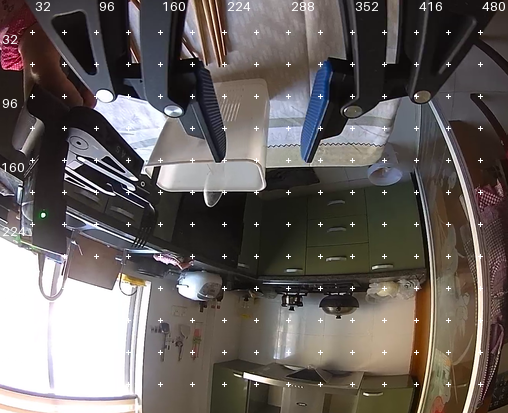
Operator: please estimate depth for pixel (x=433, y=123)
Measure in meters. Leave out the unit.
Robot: 0.787
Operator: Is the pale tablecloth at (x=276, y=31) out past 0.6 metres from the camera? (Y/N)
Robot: N.
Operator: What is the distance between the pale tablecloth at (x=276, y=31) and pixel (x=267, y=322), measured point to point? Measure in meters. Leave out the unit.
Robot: 2.386
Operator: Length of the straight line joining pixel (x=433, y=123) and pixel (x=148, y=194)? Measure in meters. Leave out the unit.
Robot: 1.142
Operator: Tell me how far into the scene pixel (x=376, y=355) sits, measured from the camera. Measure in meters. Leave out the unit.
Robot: 1.521
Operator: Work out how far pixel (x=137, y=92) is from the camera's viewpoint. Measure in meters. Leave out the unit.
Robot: 0.072
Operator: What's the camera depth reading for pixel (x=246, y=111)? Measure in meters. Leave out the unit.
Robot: 0.272
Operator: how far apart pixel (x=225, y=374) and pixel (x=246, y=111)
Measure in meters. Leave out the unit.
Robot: 2.208
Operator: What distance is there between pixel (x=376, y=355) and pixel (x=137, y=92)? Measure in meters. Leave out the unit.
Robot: 2.250
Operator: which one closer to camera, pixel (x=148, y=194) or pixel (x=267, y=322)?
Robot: pixel (x=148, y=194)
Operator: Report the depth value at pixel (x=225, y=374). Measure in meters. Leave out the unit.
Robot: 1.729
